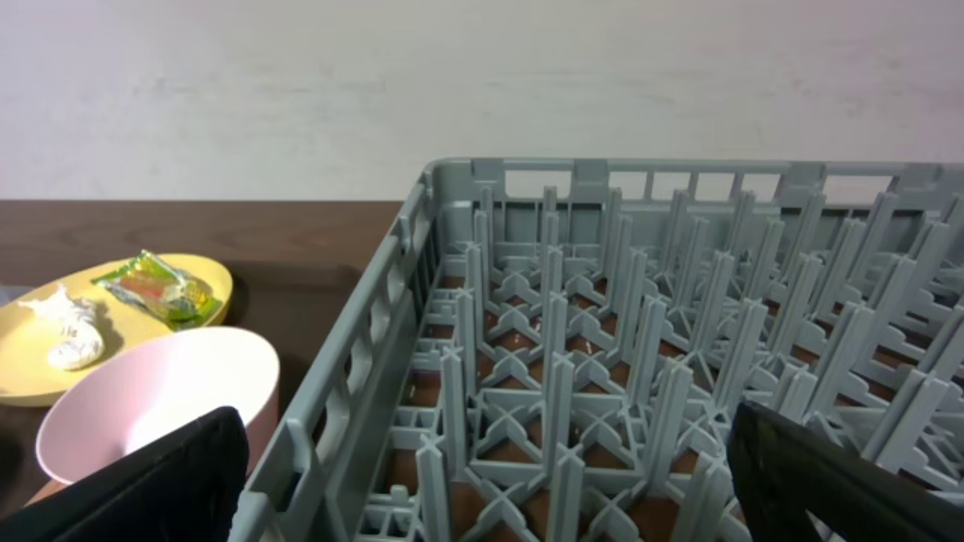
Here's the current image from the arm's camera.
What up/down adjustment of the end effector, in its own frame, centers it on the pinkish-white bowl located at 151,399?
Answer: Move 5.2 inches down.
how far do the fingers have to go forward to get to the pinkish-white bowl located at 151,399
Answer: 6.7 inches along the approach axis.
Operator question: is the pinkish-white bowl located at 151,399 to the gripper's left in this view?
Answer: Yes
